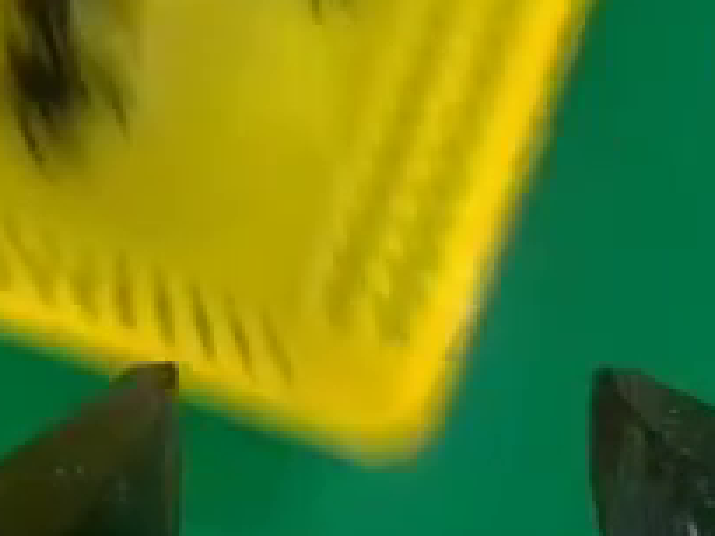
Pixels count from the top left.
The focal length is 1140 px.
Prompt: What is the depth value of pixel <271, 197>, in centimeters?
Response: 22.6 centimeters

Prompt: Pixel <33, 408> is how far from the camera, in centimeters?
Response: 22.0 centimeters

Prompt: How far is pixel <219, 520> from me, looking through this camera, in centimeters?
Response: 22.9 centimeters

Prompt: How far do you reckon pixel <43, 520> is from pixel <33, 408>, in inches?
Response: 6.1 inches

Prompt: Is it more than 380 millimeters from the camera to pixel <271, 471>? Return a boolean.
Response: false

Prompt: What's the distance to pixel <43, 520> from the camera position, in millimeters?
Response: 72 millimeters

